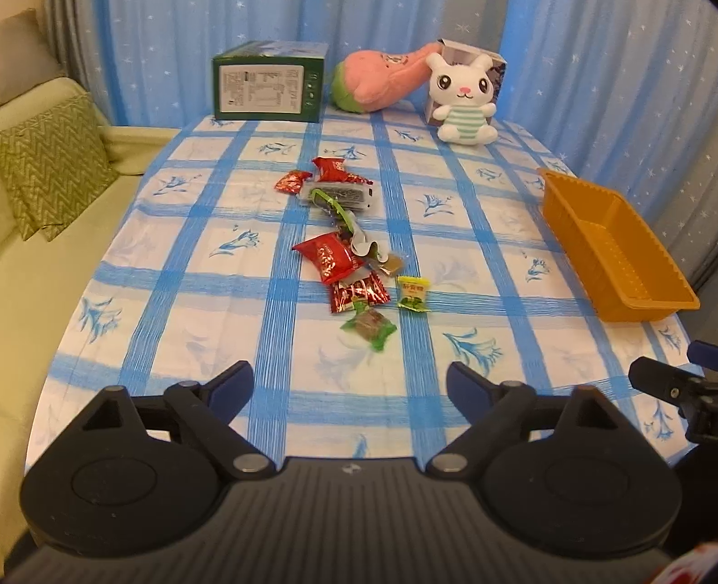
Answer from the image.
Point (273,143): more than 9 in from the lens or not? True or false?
True.
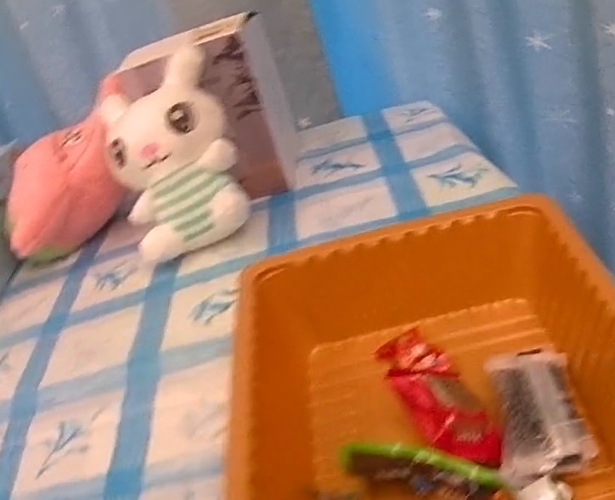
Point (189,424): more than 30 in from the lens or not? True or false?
False.
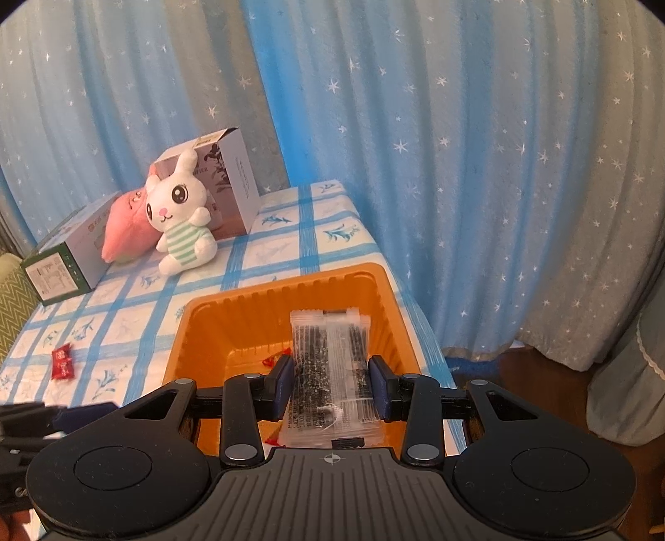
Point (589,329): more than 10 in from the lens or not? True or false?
True.
